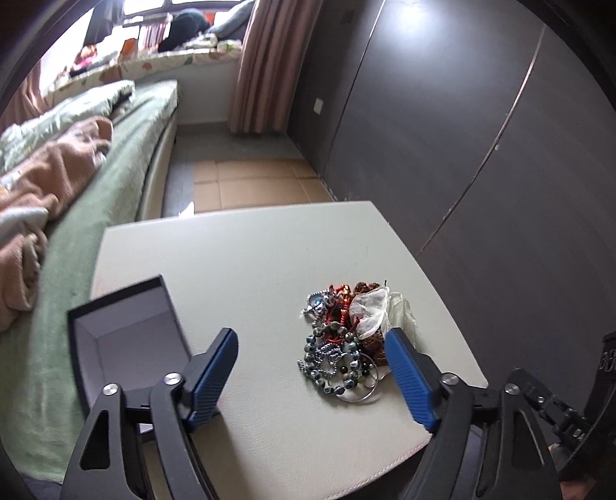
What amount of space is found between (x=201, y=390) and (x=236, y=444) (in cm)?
13.2

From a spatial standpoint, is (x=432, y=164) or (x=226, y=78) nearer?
(x=432, y=164)

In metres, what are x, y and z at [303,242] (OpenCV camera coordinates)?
(-0.009, -0.032, 0.308)

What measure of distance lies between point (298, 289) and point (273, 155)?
4.326 ft

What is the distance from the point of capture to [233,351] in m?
0.101

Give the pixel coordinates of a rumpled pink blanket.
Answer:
(50, 181)

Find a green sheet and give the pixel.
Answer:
(96, 200)

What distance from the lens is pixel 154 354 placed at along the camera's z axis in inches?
6.73

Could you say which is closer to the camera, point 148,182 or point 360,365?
point 360,365

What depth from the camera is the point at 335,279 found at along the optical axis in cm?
28.3

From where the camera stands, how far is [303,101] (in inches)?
50.10

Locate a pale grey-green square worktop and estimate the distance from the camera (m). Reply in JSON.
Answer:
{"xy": [246, 254], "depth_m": 0.275}

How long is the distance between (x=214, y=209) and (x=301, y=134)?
0.855 meters

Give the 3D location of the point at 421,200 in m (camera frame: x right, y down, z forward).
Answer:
(0.360, -0.217, 0.683)

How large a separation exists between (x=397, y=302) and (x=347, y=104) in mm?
1059

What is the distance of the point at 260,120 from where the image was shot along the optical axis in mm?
1342

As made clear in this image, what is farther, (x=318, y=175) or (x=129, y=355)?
(x=318, y=175)

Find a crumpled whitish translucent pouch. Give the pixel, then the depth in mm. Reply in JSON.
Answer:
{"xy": [379, 310], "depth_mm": 222}

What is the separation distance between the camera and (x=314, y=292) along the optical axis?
265 mm

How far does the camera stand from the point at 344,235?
0.336 metres

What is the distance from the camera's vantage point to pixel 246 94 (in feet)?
3.794
